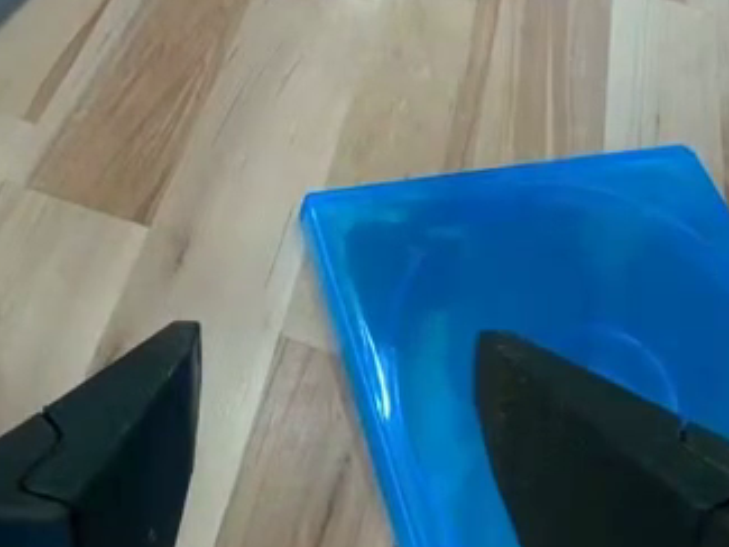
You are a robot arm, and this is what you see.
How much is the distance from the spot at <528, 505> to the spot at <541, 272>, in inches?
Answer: Straight line: 5.3in.
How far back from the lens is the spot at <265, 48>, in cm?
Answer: Maybe 24.8cm.
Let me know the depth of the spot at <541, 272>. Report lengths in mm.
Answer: Somewhere near 219mm.
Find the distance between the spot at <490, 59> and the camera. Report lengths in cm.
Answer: I'd estimate 27.3cm.
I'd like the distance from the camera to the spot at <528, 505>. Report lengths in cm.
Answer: Close to 9.2cm.
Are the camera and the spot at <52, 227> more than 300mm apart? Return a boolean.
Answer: False
